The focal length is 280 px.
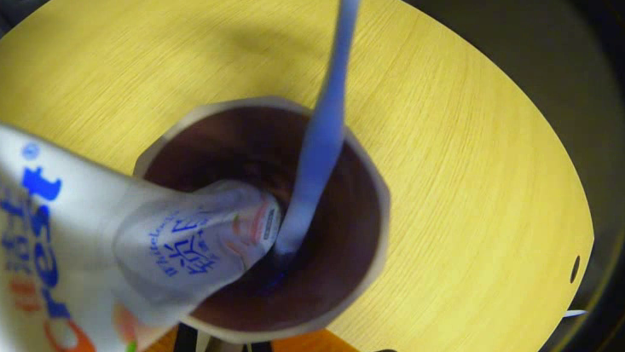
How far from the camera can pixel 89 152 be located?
15.0cm

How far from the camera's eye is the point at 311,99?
201mm

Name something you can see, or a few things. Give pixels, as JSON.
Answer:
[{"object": "toothbrush", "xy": [326, 108]}, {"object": "toothpaste", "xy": [31, 253]}, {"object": "cup", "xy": [263, 292]}]

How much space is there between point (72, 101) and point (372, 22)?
31.3 centimetres

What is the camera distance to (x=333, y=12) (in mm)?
247

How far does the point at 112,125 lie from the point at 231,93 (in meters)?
0.096

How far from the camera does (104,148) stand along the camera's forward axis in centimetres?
15.4

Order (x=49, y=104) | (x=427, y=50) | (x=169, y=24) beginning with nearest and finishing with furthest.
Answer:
(x=49, y=104)
(x=169, y=24)
(x=427, y=50)

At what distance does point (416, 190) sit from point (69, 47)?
1.196 ft

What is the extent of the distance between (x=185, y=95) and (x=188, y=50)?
57mm

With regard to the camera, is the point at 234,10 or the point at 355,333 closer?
the point at 355,333

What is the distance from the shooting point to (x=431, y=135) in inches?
8.64

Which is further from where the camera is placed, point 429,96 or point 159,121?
point 429,96

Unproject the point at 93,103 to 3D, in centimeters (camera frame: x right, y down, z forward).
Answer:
(-17.2, -7.0, 16.2)

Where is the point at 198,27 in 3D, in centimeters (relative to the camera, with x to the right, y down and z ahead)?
(-9.4, -16.0, 20.5)

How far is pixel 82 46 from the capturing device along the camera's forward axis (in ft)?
0.574

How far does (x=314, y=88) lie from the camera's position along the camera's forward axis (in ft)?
0.673

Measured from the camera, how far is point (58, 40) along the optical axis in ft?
0.560
